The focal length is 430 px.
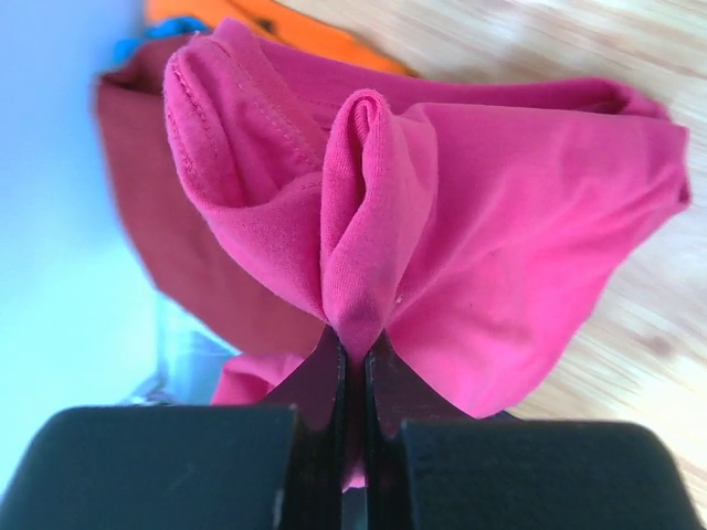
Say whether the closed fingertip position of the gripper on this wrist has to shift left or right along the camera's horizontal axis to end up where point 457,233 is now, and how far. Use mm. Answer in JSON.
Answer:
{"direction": "right", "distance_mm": 35}

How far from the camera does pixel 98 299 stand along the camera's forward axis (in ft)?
1.33

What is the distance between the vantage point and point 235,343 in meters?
0.38

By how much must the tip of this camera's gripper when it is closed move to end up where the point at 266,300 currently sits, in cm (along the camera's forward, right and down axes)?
(19.1, -7.3, 0.5)

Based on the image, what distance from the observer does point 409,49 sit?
247 mm

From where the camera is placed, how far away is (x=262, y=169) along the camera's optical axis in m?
0.13

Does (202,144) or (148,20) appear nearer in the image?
(202,144)

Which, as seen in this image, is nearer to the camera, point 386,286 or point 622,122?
point 386,286

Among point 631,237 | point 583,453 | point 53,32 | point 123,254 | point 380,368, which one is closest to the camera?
point 583,453

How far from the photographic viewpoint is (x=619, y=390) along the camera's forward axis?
28.9 cm

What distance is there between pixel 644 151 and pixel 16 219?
1.241 feet

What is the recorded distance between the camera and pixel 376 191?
0.11m

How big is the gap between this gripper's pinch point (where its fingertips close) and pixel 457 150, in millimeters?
72

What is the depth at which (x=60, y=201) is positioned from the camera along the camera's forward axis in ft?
1.04

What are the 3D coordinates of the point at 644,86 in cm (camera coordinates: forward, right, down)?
(20.8, 13.8, -8.9)

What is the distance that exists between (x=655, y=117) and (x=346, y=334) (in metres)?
0.19

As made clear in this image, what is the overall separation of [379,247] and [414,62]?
0.596 feet

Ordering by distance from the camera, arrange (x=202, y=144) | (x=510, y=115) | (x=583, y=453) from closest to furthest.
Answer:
1. (x=583, y=453)
2. (x=202, y=144)
3. (x=510, y=115)

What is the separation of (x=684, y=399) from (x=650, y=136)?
183 mm

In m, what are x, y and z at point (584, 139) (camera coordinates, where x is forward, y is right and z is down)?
(0.177, 0.092, -0.053)

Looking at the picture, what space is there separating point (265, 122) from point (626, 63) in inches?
7.30

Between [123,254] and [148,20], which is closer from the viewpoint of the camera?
[148,20]

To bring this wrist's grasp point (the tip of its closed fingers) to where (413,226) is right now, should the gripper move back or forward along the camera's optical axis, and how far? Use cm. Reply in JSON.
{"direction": "back", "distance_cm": 2.5}

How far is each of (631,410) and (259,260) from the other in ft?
0.96

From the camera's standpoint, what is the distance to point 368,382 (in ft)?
0.29

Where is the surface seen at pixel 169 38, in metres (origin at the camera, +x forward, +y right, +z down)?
(0.271, -0.122, -0.147)

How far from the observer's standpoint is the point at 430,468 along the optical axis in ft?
0.10
